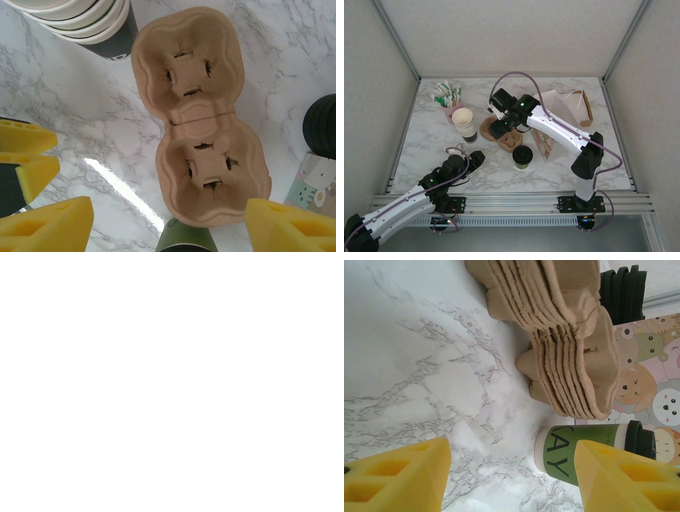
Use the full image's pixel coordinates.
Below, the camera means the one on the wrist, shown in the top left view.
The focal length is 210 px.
Query: Horizontal alignment with the black ribbed cylinder at pixel (321, 126) requires moving which way, left or right? Reply in plain English.
Result: Right!
Query: Could you estimate how far the black ribbed cylinder at pixel (321, 126) is from the camera, in metres? Reply in plain English.
Result: It's 0.239 m away.
